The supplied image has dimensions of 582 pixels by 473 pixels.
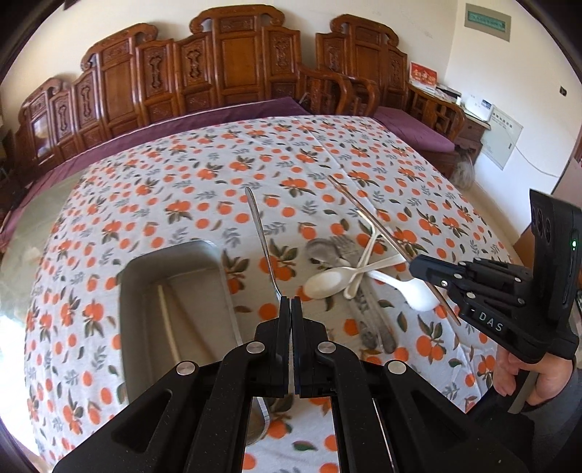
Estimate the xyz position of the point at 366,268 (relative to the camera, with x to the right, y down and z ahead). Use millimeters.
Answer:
(94, 26, 266)

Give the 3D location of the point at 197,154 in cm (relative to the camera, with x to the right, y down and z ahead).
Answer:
(-21.4, -21.4, 45.1)

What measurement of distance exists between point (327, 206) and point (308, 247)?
93mm

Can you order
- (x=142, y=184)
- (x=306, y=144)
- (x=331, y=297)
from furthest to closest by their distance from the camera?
(x=306, y=144) > (x=142, y=184) > (x=331, y=297)

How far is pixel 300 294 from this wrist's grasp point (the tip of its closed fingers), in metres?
0.129

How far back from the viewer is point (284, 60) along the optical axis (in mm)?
929

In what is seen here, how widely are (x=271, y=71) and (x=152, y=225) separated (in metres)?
1.141

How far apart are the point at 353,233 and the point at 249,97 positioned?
111.6cm

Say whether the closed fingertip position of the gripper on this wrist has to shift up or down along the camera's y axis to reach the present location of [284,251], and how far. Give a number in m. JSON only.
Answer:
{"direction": "up", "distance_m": 0.030}

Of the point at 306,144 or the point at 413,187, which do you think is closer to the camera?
the point at 413,187

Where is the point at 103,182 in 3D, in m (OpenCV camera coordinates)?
(-0.472, -0.165, 0.398)

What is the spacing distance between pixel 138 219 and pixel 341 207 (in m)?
0.347

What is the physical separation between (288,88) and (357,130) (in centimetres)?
75.4

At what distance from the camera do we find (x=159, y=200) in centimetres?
35.1

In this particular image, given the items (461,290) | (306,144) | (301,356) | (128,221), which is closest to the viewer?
(301,356)

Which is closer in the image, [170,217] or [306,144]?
[170,217]

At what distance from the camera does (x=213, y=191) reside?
36.5cm

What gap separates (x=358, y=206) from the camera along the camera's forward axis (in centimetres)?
35.6

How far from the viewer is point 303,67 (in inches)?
36.45

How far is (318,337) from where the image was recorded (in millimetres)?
89

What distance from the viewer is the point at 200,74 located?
0.856 m

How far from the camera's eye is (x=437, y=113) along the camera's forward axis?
3.216 feet

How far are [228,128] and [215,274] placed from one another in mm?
468

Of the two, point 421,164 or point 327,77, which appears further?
point 327,77

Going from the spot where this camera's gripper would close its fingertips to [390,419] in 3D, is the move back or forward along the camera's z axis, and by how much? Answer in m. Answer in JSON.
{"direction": "back", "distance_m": 0.080}

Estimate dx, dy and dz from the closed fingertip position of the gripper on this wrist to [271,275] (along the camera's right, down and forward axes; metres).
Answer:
(-0.022, -0.001, 0.136)

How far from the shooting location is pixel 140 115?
0.870 m
